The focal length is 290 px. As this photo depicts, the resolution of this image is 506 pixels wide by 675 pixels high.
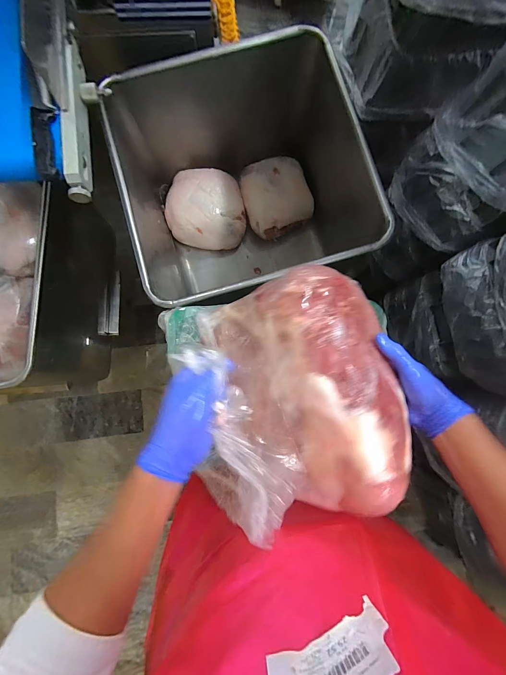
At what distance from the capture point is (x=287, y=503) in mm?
380

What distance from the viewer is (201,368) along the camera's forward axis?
0.374 metres

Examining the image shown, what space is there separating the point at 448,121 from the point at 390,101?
232 millimetres

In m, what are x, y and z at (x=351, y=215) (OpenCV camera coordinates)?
(0.350, -0.433, 1.025)

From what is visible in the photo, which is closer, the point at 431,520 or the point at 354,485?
the point at 354,485

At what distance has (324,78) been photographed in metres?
0.844

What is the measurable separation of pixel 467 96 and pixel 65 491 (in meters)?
1.932

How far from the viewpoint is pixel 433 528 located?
1251mm

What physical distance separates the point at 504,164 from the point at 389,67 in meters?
0.459

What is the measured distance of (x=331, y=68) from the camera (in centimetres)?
77.4

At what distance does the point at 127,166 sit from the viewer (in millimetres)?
806

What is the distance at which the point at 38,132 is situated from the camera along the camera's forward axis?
47.6 centimetres

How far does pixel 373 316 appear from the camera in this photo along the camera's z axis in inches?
16.07

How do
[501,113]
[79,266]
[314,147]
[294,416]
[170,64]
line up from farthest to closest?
1. [79,266]
2. [314,147]
3. [170,64]
4. [501,113]
5. [294,416]

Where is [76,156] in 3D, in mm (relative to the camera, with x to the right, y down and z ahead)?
(-303, -311, 497)

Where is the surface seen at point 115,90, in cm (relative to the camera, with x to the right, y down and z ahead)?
(-36.3, -65.3, 76.4)

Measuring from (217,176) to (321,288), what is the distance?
0.974 metres

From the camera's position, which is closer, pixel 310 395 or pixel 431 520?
pixel 310 395

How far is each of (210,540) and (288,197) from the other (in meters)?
1.116

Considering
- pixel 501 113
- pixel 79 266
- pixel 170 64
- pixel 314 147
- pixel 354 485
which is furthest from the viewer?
pixel 79 266

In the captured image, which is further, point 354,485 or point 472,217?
point 472,217

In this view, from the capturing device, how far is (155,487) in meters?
0.313

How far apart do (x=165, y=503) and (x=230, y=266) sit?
1.056m
